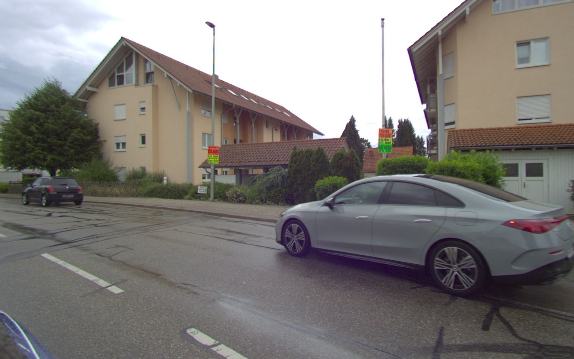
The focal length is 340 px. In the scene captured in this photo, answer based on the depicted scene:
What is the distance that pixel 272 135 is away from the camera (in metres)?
41.1

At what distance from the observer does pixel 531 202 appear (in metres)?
3.62

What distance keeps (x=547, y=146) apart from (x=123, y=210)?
1708cm

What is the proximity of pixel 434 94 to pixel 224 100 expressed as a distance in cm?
1704

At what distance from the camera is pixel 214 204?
53.7 feet

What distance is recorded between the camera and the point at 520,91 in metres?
16.7

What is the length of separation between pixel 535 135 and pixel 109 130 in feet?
104

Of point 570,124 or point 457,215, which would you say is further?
point 570,124

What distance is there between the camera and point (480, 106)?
1748 cm

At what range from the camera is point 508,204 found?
148 inches

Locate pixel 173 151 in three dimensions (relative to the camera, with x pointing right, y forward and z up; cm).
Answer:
(-964, 2911, 229)

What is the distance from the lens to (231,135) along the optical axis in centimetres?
3450

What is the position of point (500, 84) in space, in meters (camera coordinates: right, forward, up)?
(10.96, 17.10, 4.75)

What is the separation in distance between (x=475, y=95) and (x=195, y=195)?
16.3 m

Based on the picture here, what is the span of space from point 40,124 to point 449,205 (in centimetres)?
3264

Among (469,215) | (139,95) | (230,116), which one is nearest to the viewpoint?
(469,215)

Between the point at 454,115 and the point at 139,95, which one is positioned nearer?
the point at 454,115

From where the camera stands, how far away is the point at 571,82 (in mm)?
15859

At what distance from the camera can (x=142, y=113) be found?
2976cm

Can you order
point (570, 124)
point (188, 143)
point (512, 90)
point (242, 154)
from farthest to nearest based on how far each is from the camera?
point (188, 143) > point (242, 154) > point (512, 90) > point (570, 124)

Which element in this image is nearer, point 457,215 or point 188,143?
point 457,215

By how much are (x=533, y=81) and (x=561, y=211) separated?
55.5 ft

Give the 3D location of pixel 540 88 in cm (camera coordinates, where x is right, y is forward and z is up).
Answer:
(1253, 1636, 437)
